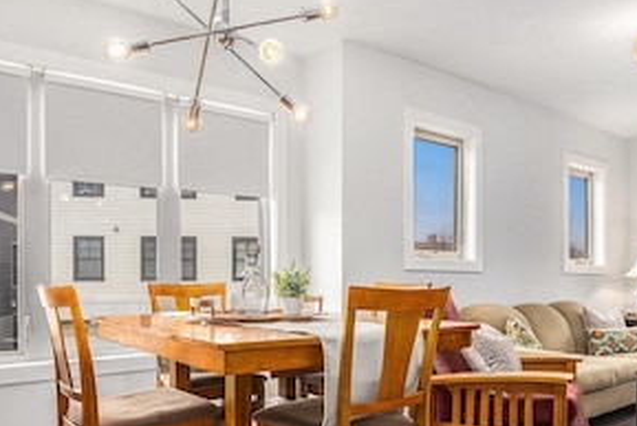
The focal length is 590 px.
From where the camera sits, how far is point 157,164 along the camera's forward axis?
4.00m

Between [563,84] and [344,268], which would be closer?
[344,268]

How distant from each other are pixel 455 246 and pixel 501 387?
2142mm

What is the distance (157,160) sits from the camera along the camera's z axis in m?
4.00

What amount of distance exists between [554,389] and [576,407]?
0.38m

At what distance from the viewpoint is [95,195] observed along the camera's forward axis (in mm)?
3815

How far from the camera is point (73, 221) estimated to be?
3.72m

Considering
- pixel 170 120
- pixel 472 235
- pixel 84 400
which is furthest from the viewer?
pixel 472 235

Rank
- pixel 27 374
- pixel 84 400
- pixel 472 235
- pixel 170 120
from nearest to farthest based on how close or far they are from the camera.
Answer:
pixel 84 400 → pixel 27 374 → pixel 170 120 → pixel 472 235

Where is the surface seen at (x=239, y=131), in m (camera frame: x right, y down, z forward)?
(-0.55, -0.56, 4.39)

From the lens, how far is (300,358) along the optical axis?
1.86 metres

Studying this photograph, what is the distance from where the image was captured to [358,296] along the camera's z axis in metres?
1.73

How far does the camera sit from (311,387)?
2912mm

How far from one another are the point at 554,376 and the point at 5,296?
310 centimetres

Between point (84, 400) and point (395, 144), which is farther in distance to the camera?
point (395, 144)

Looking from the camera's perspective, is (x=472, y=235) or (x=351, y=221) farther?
(x=472, y=235)

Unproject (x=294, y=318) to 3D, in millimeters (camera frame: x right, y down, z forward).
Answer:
(-96, 459, 2485)

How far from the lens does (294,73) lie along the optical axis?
4653mm

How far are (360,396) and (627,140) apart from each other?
6.40 m

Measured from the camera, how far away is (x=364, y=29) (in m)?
4.17

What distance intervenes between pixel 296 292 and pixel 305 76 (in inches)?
98.5

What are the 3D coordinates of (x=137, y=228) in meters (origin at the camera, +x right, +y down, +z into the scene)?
(-1.16, 0.12, 3.92)

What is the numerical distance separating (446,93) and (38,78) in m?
3.01
